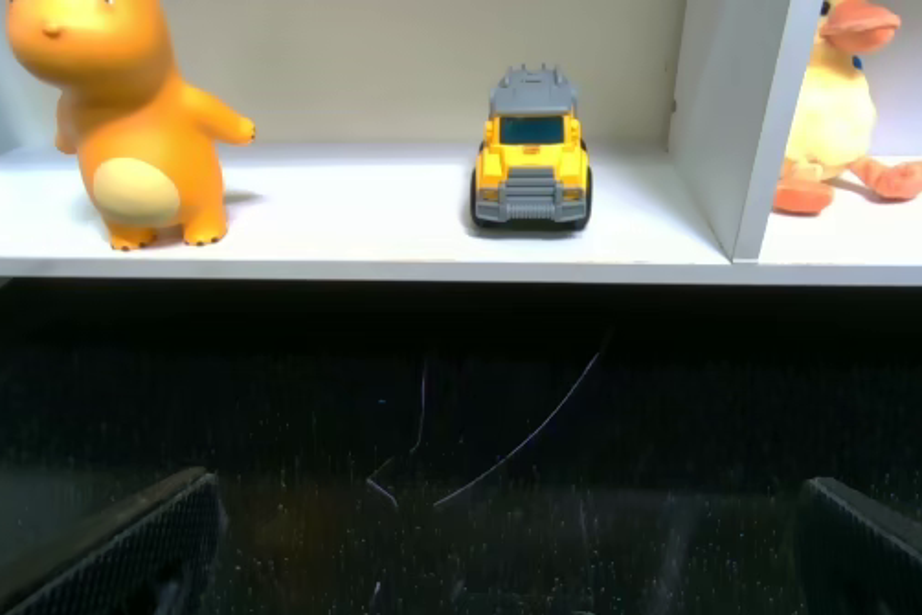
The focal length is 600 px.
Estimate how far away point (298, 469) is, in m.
0.312
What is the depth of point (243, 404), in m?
0.358
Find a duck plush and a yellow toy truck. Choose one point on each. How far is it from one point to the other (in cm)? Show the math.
Duck plush: at (827, 145), depth: about 33.7 cm
Yellow toy truck: at (529, 177), depth: about 29.4 cm
Gap across the image: about 17.7 cm
Depth gap = 33.7 - 29.4 = 4.3 cm
Distance = sqrt(gap across the image^2 + depth gap^2) = sqrt(17.7^2 + 4.3^2) = 18.2 cm
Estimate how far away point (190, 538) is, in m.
0.092
